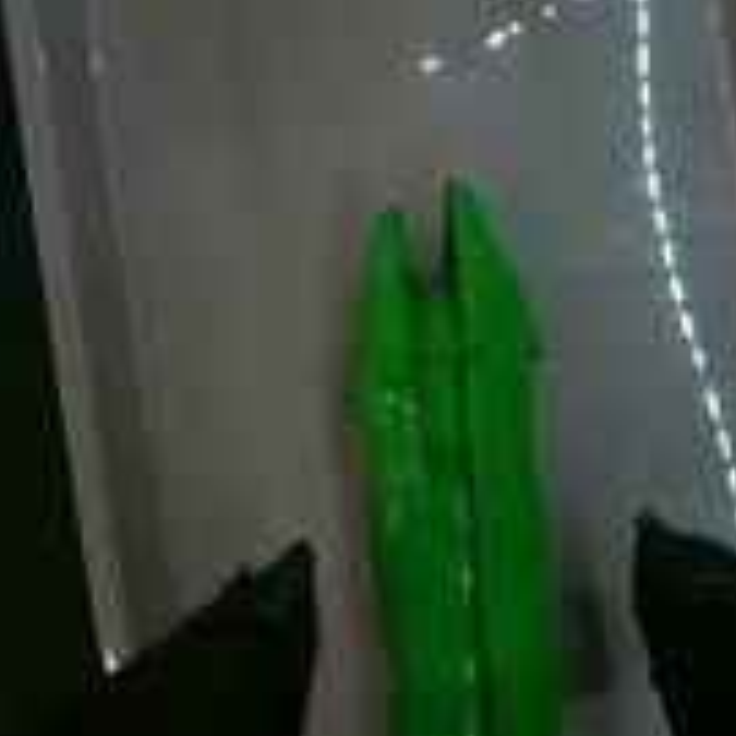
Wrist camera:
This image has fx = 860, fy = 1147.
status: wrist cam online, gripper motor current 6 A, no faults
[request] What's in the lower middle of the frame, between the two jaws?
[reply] A long, glossy green object with a split tip
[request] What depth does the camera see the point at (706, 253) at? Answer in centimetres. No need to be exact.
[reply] 17 centimeters
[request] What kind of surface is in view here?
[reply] It's a smooth, shiny greyish surface with a raised edge on the left.
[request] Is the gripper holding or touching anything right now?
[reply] No, the jaws are open and don't appear to be touching anything.
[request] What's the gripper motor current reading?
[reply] The gripper motor current is 6 A.
